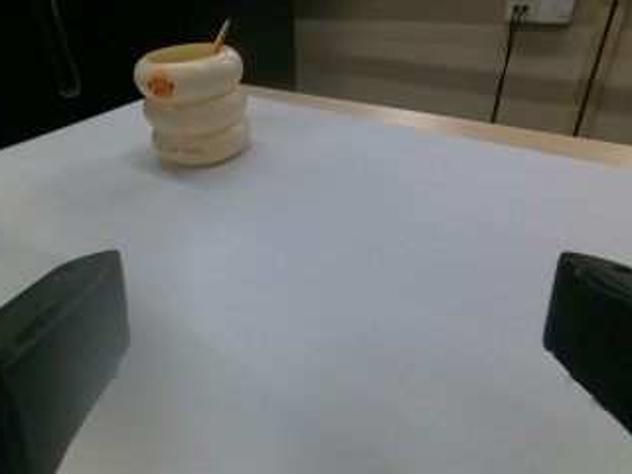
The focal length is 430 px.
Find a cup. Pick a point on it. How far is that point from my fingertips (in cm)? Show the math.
Where the fingertips would meet: at (329, 261), depth ≈ 11.2 cm
Cup: at (186, 79), depth ≈ 37.3 cm
Forward = object depth − fingertip depth = 37.3 − 11.2 = 26.1 cm
Right of the fingertips ≈ -10.4 cm
Down from the fingertips ≈ -14.3 cm
Distance = √(forward² + right² + down²) = √(26.1² + (-10.4)² + (-14.3)²) = 31.5 cm
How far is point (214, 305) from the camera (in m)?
0.264
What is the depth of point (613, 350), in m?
0.074
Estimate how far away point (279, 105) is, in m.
0.557
